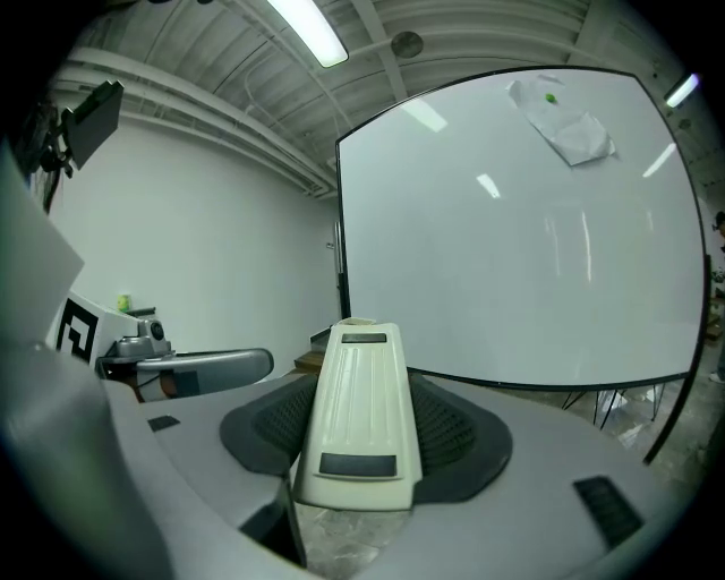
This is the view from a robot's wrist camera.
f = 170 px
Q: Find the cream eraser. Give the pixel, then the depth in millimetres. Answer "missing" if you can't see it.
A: <357, 414>, 73 millimeters
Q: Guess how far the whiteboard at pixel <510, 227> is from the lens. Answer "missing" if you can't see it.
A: roughly 310 millimeters
